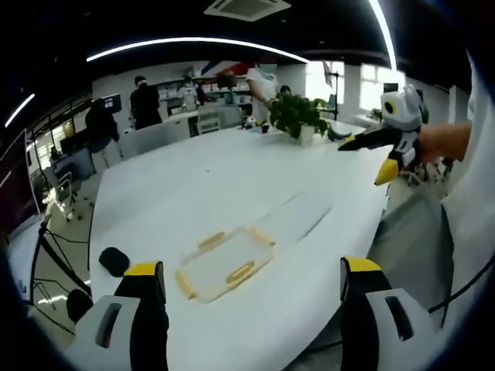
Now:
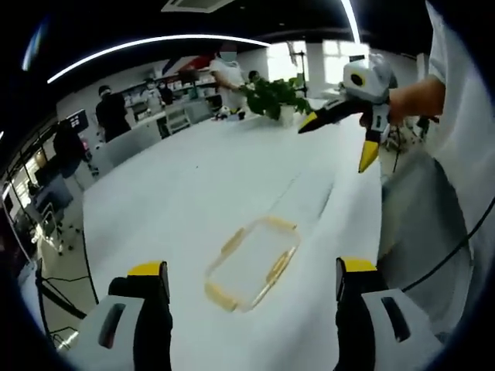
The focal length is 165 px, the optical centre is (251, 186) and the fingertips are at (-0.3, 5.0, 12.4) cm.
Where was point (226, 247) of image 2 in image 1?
[204, 244]
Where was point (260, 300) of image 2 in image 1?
[218, 297]
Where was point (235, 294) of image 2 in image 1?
[196, 286]
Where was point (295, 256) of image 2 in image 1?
[264, 269]
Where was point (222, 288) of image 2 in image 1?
[188, 278]
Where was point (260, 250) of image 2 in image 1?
[233, 255]
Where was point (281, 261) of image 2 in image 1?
[244, 269]
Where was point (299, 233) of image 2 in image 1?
[274, 251]
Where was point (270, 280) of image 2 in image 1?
[230, 283]
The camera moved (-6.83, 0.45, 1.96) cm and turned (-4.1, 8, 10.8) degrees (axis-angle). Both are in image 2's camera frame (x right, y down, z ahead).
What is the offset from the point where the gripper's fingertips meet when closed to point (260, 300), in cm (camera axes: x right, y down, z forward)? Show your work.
Match in image 1: (218, 297)
Lens distortion: too large to triangulate
Depth ≈ 21.1 cm
Right of the camera ≈ 1.3 cm
Down from the camera ≈ 17.8 cm
From the fingertips = (right, down, depth) - fingertips = (1.3, 17.8, 21.1) - (-0.3, 5.0, 12.4) = (1.6, 12.8, 8.7) cm
Is that point where the fingertips would close? no
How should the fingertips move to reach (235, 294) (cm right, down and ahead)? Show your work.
Match in image 1: (196, 286)
Lens distortion: too large to triangulate
Depth ≈ 22.1 cm
Right of the camera ≈ -2.6 cm
Down from the camera ≈ 17.4 cm
From the fingertips = (right, down, depth) - fingertips = (-2.6, 17.4, 22.1) - (-0.3, 5.0, 12.4) = (-2.3, 12.4, 9.7) cm
Is that point where the fingertips would close? no
